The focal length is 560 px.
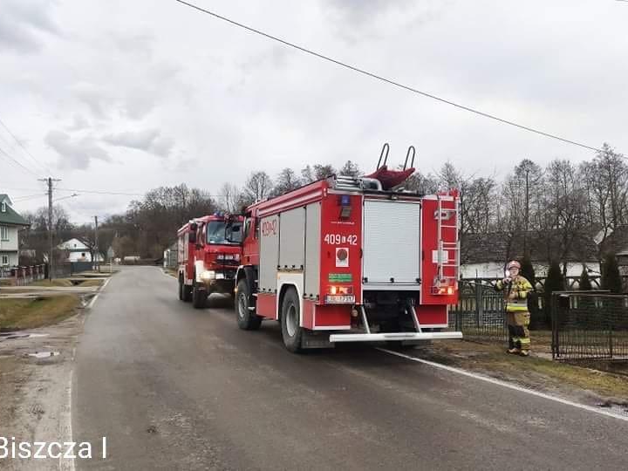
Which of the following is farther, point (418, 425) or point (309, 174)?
point (309, 174)

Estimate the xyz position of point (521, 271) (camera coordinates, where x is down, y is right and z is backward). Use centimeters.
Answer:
(117, 671, -1803)

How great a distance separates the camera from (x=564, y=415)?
5654 millimetres

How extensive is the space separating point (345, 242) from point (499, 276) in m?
35.3

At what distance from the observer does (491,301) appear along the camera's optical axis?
13.5 m

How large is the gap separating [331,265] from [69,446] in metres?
4.48

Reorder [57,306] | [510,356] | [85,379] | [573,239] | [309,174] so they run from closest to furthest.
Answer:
[85,379] < [510,356] < [57,306] < [573,239] < [309,174]

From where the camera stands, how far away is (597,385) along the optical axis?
714 centimetres

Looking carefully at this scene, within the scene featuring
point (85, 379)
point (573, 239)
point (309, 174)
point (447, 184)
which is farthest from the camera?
point (309, 174)

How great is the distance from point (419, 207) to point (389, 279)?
131cm

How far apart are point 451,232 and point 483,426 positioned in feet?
14.6

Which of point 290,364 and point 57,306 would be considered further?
point 57,306

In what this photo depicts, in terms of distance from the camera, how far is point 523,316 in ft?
31.1

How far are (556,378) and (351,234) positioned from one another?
3.56 metres

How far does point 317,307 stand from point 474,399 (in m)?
2.99

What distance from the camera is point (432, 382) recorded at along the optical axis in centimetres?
725

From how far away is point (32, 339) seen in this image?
40.1ft

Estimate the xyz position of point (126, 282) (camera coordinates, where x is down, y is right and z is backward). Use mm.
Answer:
(3331, -13379, -40836)

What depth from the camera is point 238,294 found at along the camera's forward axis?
1331 centimetres

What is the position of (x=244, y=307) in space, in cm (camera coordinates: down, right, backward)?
(162, -155, -1274)

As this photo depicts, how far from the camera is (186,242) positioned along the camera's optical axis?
22.0 metres

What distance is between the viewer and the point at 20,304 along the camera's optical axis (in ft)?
70.0
